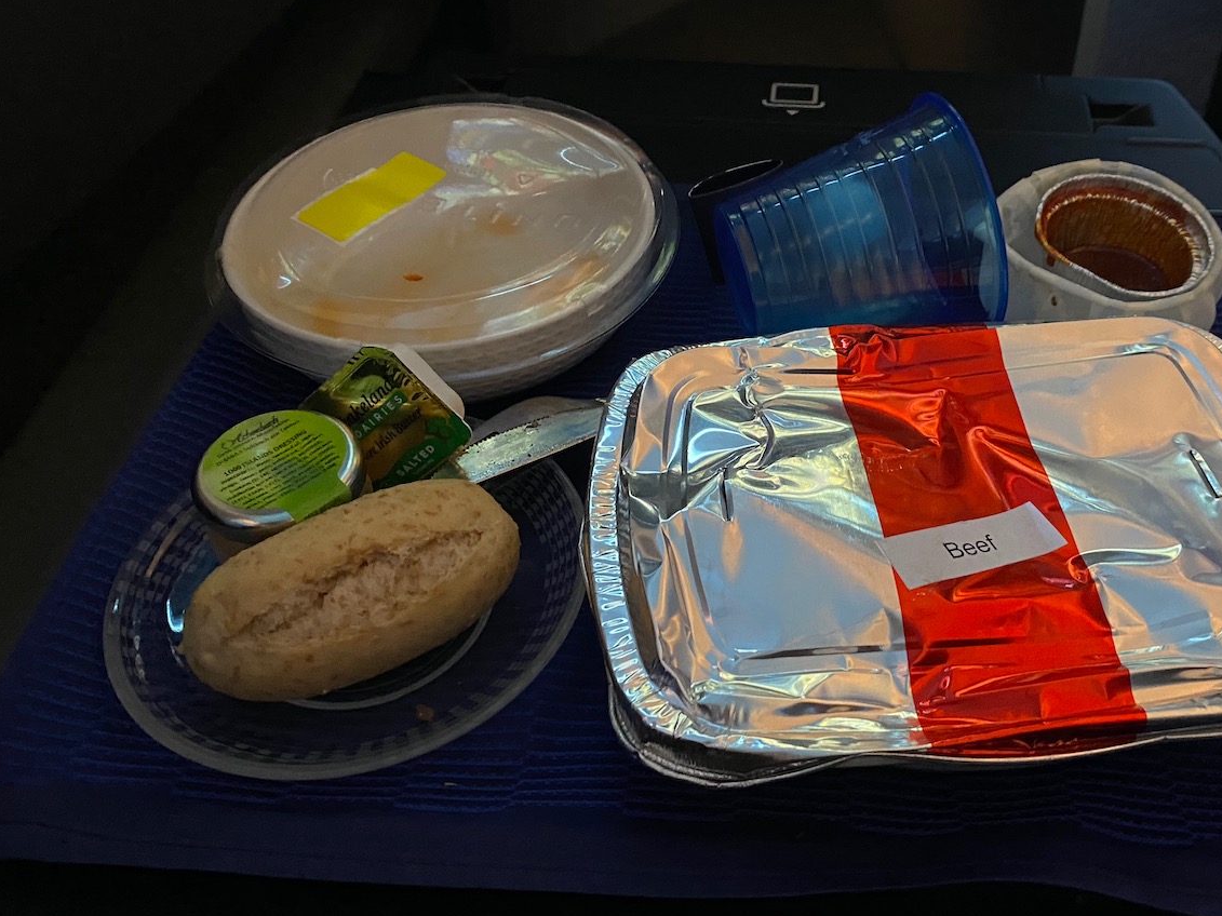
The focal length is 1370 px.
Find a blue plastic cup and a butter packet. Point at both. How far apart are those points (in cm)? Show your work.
Blue plastic cup: pixel (869, 231), depth ≈ 42.9 cm
Butter packet: pixel (395, 415), depth ≈ 37.7 cm
Gap across the image ≈ 14.5 cm
Depth gap = 42.9 - 37.7 = 5.2 cm
Total distance = √(gap across the image² + depth gap²) = √(14.5² + 5.2²) = 15.4 cm
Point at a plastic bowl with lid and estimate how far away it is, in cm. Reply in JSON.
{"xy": [451, 243], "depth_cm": 45.1}
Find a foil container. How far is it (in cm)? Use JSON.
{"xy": [969, 552], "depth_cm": 34.1}
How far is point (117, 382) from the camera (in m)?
0.45
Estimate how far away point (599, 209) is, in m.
0.46
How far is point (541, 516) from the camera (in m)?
0.39
